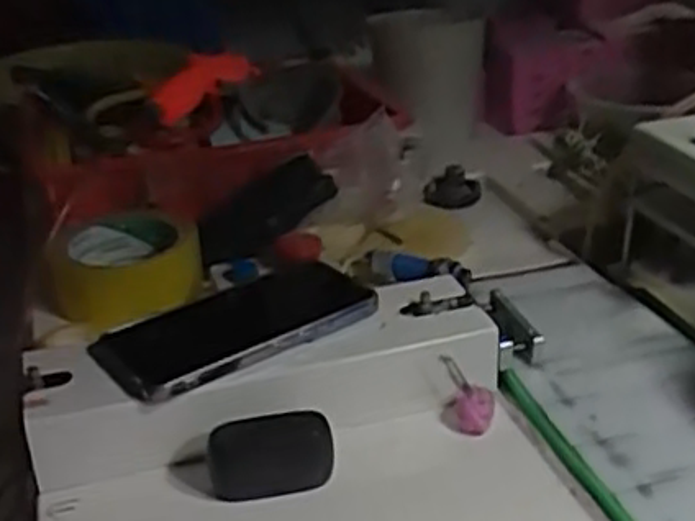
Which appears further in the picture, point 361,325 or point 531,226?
point 531,226

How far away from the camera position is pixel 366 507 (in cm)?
47.8

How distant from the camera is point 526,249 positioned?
2.381 ft

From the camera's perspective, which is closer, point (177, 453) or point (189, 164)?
point (177, 453)

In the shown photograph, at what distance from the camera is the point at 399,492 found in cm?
48.9

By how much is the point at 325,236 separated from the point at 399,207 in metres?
0.073

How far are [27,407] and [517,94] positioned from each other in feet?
1.870

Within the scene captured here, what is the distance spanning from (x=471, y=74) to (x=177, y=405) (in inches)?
22.37

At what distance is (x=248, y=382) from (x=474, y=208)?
0.351 metres

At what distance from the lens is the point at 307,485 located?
1.563ft

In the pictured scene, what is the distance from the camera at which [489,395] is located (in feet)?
1.703

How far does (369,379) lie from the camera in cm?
51.3

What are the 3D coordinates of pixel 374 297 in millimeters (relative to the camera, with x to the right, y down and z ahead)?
(15, 21, 545)

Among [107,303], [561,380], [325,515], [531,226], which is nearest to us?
[325,515]

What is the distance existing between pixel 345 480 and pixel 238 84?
0.403 metres

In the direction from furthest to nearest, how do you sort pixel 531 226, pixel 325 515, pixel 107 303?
pixel 531 226, pixel 107 303, pixel 325 515

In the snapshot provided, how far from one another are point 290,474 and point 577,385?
171 mm

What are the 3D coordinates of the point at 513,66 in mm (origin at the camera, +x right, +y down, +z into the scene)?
(155, -181, 890)

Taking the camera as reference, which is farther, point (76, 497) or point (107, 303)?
point (107, 303)

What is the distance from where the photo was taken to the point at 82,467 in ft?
1.595

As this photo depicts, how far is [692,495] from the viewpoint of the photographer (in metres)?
0.457

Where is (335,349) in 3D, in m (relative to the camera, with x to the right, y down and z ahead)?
(-0.007, 0.049, 0.523)

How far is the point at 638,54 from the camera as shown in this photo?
3.076 feet
